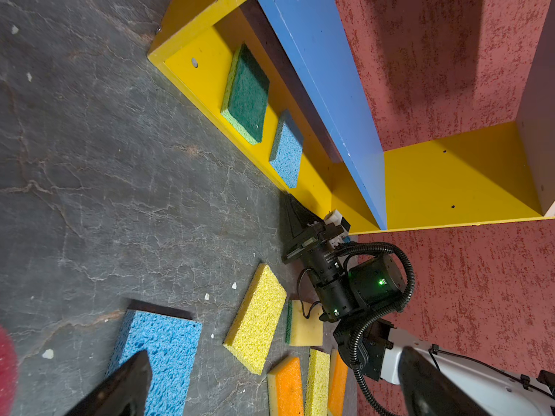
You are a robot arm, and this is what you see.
- Which way should the camera pan to push the blue sponge located at column 163, row 334 further from the centre of the view, right or left?
(A) left (B) right
- B
- To widen the gap between the pale yellow sponge located at column 249, row 339 and the blue sponge located at column 163, row 334 by moving only the blue sponge located at column 163, row 334, should it be shoved left or right in the image?
(A) left (B) right
- A
- After turning the picture upside down, would the green sponge located at column 244, row 106 end up nearer the bottom edge than the blue sponge located at column 163, row 334?
(A) no (B) yes
- B
